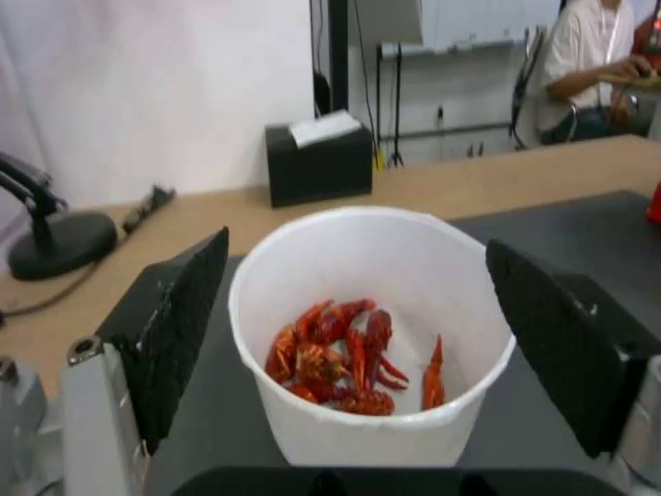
In this photo, of the bowl @ x=385, y=255 and point x=444, y=107, the more distant one is point x=444, y=107.
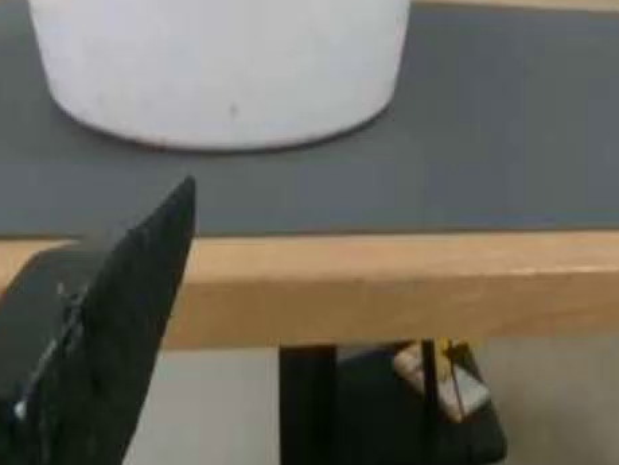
In this photo, of point x=255, y=438 and point x=424, y=148, the more distant one is point x=255, y=438.
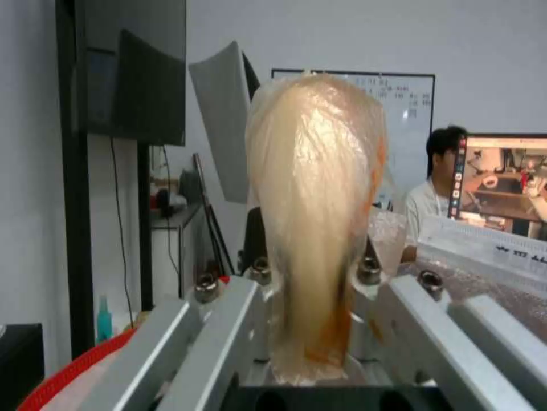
In this photo, of point x=48, y=258 and point x=193, y=207, the more distant one is point x=193, y=207.
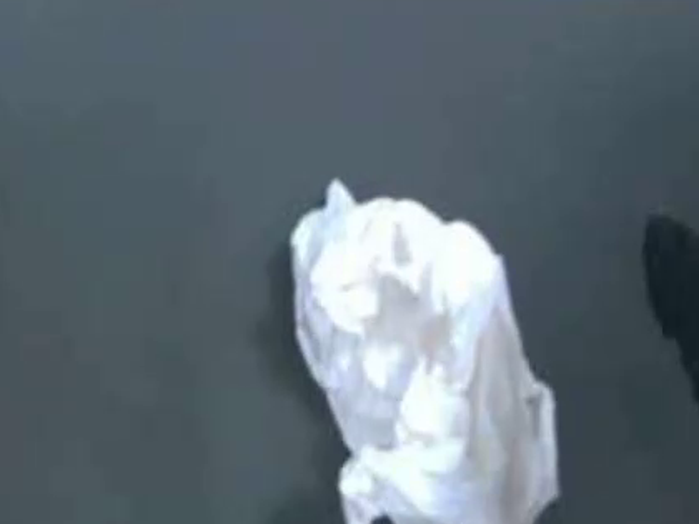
In this photo, of the mat @ x=163, y=74 and the tissue @ x=426, y=393, the more distant one is the mat.
